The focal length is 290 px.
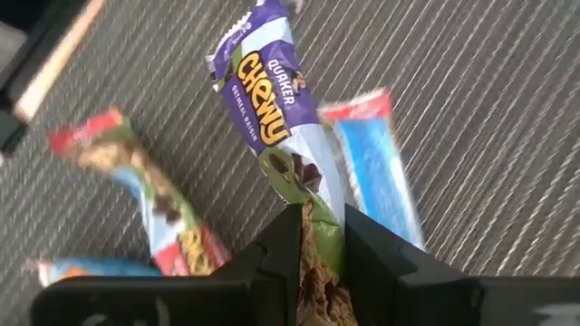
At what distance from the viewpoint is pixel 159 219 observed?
14.0cm

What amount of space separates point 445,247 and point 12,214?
24.9 centimetres

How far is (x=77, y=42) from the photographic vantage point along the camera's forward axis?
17.9 centimetres

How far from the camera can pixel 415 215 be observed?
0.485 feet

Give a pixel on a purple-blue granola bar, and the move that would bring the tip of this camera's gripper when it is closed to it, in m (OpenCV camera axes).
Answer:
[271,118], offset (-0.017, -0.035, -0.008)

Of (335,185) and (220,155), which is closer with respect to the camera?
(335,185)

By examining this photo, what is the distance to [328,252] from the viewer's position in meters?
0.086

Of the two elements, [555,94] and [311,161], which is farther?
[555,94]

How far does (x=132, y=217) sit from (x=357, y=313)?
0.139m

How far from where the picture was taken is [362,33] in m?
0.162

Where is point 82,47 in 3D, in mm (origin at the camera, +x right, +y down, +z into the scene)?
(-128, -73, 179)

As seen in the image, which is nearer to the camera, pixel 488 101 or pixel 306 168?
pixel 306 168

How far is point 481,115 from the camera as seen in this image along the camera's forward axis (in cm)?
15.3

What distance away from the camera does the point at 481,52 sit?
15.5cm

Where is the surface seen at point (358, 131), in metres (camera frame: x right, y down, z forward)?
(0.032, -0.016, 0.140)

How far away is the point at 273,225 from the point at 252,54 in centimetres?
6.3

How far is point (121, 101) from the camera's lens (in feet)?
0.570

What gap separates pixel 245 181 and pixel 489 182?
0.129 meters
